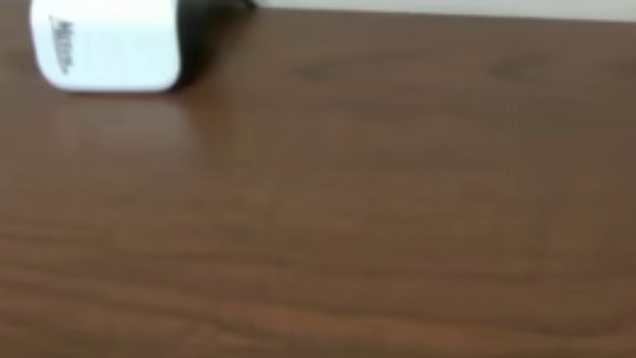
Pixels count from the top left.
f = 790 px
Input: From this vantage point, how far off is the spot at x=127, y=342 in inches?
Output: 13.6 inches.
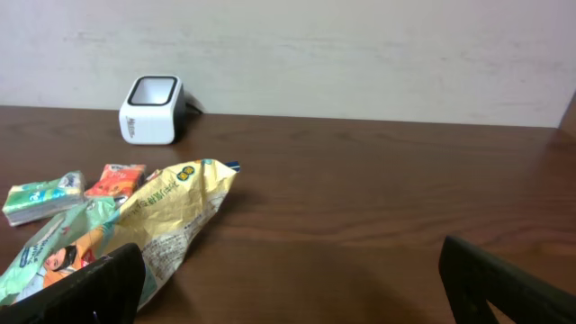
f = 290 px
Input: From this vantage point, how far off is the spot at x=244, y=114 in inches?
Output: 24.3 inches.
